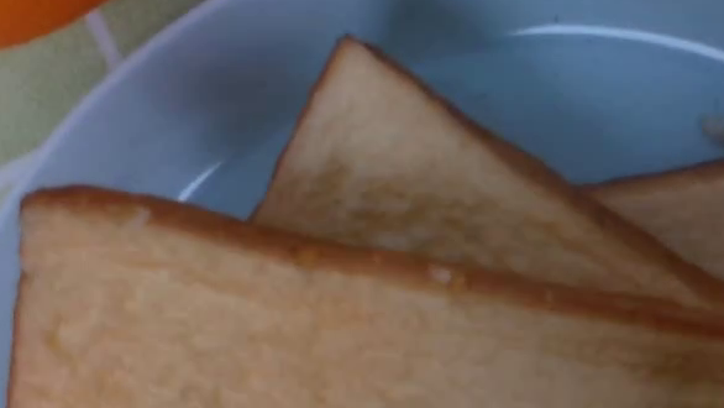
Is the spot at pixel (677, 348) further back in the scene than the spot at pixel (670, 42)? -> No.
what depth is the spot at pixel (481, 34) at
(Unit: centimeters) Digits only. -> 16.6
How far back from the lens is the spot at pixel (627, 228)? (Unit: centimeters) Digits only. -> 12.7
